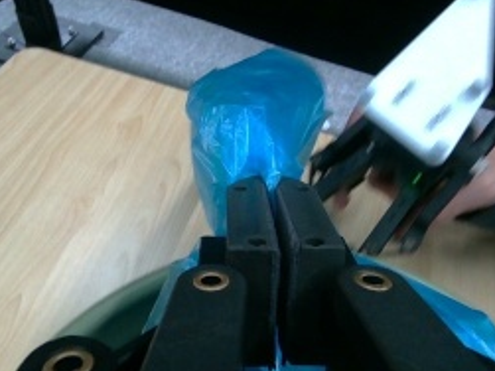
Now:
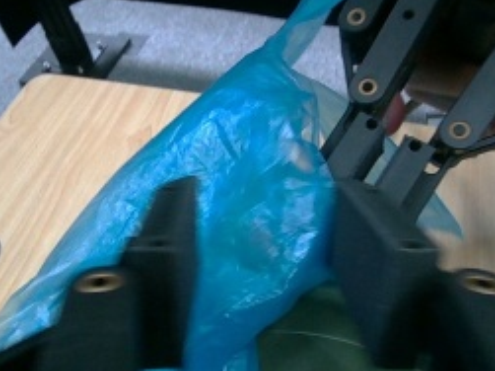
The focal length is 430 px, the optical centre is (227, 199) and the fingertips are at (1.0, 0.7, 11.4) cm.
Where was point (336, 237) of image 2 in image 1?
[403, 209]
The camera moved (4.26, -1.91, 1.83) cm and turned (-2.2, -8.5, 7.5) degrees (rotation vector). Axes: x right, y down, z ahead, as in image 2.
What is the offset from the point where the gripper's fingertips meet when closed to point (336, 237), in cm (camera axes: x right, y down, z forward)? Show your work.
In image 1: (403, 209)
Lens distortion: small
With the camera's turn undone = (403, 209) rotated by (2.2, 8.5, -7.5) degrees = (482, 163)
Disparity in x = 482 - 336 = 146 px
Pixels from centre = 482 - 227 = 255 px
Depth = (focal length * move right - pixels from centre * move ahead) / disparity = (430 * 4.26 - 255 * 1.83) / 146 = (1831.8 - 466.65) / 146 = 1365.15 / 146 = 9.4 cm
Right of the camera = (x - centre x) * depth / focal length = (336 - 227) * 9.4 / 430 = 2.4 cm
Down from the camera = (y - centre y) * depth / focal length = (237 - 199) * 9.4 / 430 = 0.8 cm
Offset = (right, down, depth) - fingertips = (2.4, 0.8, 9.4) - (1.0, 0.7, 11.4) = (1.4, 0.1, -2.0) cm
Between the fingers? yes
